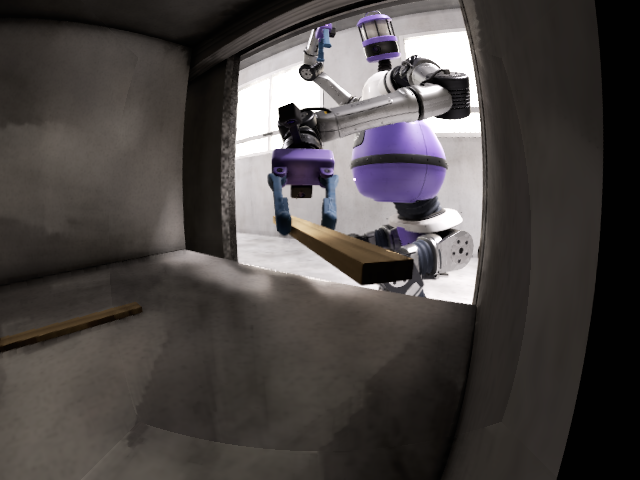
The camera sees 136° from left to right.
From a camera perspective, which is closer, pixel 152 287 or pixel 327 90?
pixel 152 287

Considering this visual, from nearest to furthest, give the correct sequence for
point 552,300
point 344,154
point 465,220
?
point 552,300, point 465,220, point 344,154

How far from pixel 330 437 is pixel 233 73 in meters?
0.549

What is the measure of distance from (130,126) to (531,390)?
48.4 centimetres

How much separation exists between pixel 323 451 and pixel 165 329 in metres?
0.138

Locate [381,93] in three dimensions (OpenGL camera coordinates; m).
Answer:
(0.219, 0.522, -0.844)

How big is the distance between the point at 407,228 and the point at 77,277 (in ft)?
3.240

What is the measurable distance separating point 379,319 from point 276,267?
1.917 meters

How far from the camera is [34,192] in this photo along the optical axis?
0.211 m

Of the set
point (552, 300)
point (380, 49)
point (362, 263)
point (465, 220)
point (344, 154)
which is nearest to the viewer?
point (552, 300)

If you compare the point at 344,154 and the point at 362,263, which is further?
the point at 344,154

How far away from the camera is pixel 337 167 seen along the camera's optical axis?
117.58 inches

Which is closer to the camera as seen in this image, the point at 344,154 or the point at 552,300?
the point at 552,300

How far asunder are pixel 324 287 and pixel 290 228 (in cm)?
8.4

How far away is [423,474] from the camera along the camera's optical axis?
60mm

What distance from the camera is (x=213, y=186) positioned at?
0.431 m

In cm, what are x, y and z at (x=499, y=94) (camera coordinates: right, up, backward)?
(5.5, 4.5, -6.1)

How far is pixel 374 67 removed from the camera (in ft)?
8.314

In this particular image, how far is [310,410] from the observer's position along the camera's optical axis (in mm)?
98

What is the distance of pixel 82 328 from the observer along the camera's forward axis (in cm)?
13.6

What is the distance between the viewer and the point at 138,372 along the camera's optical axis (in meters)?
0.108

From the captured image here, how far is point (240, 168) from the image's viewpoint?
388.9 centimetres

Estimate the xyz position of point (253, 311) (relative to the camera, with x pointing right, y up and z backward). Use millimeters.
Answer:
(-52, -56, -200)
